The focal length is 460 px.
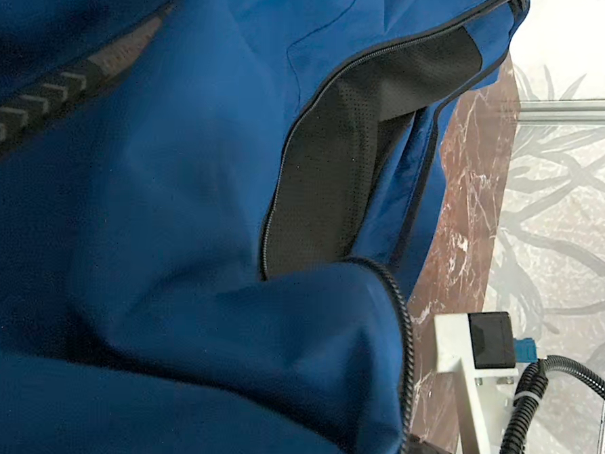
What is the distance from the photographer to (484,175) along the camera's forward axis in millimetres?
668

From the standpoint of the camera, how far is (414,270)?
0.331m

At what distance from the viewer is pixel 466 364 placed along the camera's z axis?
0.238m

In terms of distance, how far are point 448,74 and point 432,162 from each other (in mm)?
66

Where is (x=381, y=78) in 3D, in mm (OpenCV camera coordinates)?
(57, -96, 314)

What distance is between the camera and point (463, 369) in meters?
0.238

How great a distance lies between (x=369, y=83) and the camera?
30.6cm

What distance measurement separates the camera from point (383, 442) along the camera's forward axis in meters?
0.090

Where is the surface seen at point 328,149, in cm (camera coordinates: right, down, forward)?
(1.9, -4.5, 28.7)

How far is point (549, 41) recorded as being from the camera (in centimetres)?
72.3

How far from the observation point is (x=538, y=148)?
0.863m

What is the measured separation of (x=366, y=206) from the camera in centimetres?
32.1

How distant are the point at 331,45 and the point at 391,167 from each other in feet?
0.417

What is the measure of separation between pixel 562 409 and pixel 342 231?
0.629m

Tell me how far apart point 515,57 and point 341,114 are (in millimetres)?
641

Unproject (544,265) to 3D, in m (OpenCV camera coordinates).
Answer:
(0.450, 0.067, 0.785)

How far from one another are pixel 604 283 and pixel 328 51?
72.4 cm

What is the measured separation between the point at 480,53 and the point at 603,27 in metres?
0.462
